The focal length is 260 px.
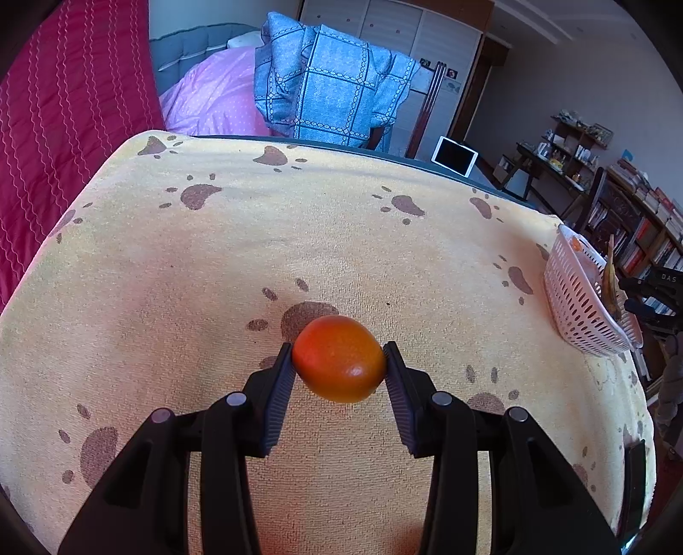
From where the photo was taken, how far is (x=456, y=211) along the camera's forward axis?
317 mm

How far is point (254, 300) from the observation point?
6.69 inches

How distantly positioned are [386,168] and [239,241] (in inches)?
9.22

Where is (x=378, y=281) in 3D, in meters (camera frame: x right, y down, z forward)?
(0.031, -0.001, 0.206)

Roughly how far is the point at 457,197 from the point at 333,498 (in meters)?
0.377

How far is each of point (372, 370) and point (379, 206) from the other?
21.6cm

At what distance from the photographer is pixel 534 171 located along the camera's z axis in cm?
236.1

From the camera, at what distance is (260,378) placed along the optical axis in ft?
0.278

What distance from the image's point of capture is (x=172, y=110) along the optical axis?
77.6 cm

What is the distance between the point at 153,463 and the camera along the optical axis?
1.62 inches

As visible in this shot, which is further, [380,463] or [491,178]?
[491,178]

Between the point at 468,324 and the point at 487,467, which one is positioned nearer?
the point at 487,467

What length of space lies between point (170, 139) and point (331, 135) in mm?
354

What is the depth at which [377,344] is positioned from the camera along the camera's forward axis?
0.105 m

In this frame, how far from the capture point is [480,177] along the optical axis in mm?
1646

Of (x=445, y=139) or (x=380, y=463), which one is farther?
(x=445, y=139)

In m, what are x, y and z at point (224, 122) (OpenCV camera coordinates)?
(-0.418, -0.582, 0.762)

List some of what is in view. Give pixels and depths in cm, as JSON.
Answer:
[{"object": "orange", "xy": [340, 360], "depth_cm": 9.7}]
